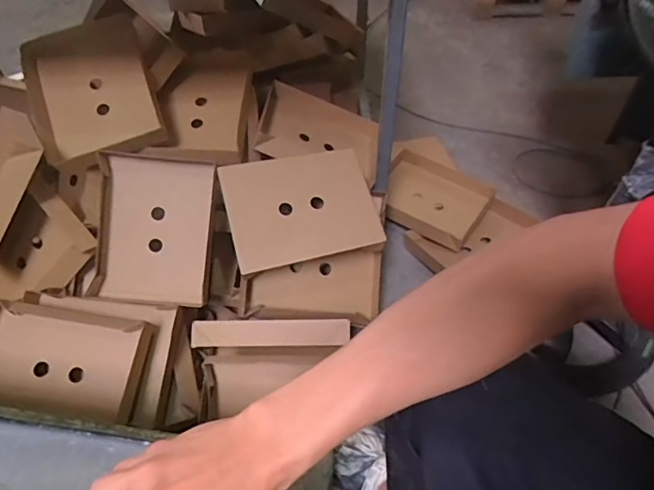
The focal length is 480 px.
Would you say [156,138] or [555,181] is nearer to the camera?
[156,138]

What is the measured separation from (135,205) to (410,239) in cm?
72.4

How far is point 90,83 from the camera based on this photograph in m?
1.097

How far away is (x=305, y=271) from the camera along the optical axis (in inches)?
43.94

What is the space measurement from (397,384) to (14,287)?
3.700ft

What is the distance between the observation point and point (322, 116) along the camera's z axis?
1.325m

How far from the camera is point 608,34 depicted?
1097mm

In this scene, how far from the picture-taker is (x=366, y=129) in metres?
1.368

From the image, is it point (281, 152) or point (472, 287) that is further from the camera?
point (281, 152)

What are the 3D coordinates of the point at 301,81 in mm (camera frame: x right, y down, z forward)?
(-71, -454, 1322)

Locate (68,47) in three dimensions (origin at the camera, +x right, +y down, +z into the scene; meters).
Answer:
(-0.601, -0.460, 1.107)

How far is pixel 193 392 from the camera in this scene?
102.7cm

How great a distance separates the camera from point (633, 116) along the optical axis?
1.394m

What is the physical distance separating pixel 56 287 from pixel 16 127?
0.356m

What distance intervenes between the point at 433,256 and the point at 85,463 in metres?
0.951

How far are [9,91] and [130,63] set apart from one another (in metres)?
0.417

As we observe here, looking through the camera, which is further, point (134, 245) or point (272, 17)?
point (272, 17)

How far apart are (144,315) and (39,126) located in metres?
0.492

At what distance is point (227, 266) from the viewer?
120.8 centimetres

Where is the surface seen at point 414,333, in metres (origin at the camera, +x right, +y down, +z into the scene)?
(0.056, 0.057, 0.304)

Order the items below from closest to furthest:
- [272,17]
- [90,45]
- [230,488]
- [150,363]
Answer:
[230,488] → [150,363] → [90,45] → [272,17]

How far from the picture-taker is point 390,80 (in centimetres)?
100.1

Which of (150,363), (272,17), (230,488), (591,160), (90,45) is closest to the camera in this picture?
(230,488)
